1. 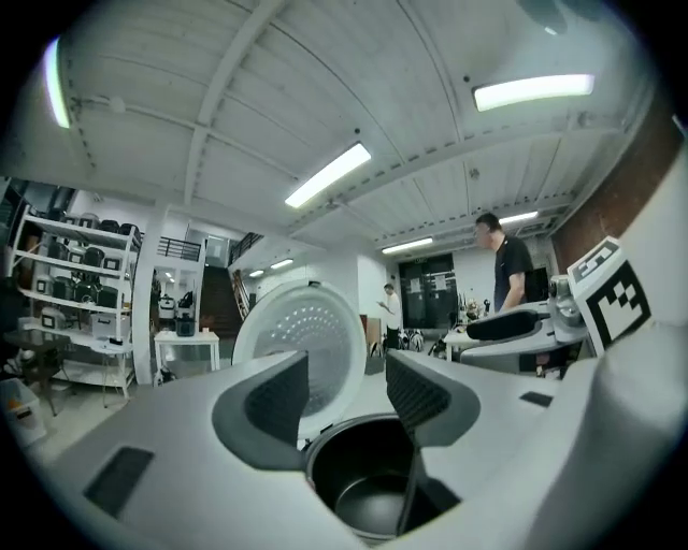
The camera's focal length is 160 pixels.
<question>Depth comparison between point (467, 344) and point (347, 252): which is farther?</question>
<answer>Point (347, 252) is further away.</answer>
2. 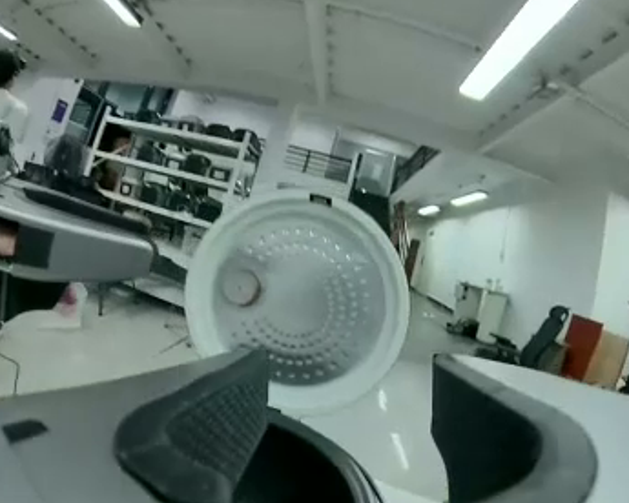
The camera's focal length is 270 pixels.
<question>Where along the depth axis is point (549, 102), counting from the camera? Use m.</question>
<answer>Looks like 1.50 m.</answer>
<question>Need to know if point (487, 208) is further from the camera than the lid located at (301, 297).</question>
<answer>yes</answer>
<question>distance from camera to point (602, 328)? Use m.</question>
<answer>It's 1.70 m away.</answer>
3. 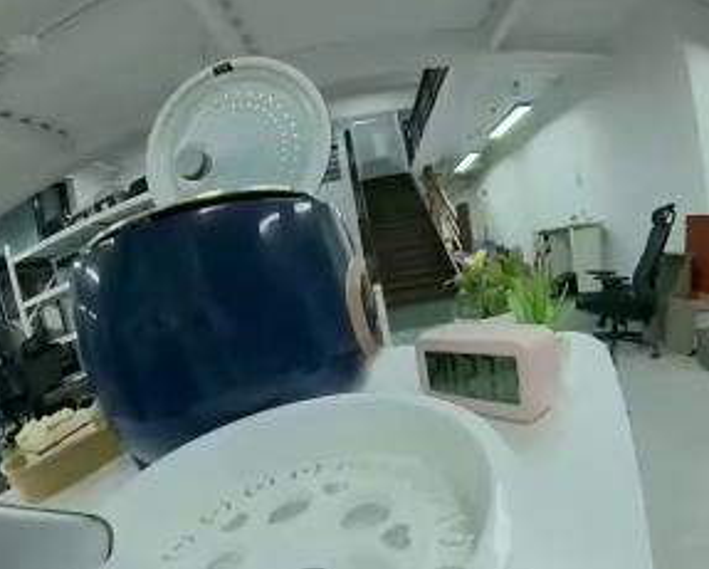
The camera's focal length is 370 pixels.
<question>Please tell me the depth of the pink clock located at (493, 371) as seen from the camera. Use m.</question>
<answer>0.29 m from the camera.</answer>
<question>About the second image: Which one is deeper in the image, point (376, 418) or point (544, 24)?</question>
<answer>The farther one is point (376, 418).</answer>
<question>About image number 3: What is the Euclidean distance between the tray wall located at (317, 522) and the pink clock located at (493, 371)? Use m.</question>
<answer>About 0.19 m, straight-line.</answer>
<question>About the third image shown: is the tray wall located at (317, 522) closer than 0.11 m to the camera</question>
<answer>no</answer>
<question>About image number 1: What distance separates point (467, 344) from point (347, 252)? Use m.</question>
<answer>Estimated: 2.93 m.</answer>
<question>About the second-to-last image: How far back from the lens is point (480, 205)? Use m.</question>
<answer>Looks like 4.40 m.</answer>
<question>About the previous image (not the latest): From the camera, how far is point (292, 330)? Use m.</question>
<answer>Maybe 0.33 m.</answer>
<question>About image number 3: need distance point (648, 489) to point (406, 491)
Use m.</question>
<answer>Looks like 1.47 m.</answer>
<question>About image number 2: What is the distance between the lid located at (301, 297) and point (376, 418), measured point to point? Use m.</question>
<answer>approx 1.94 m</answer>
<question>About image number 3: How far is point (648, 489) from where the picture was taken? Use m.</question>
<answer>Maybe 0.96 m.</answer>
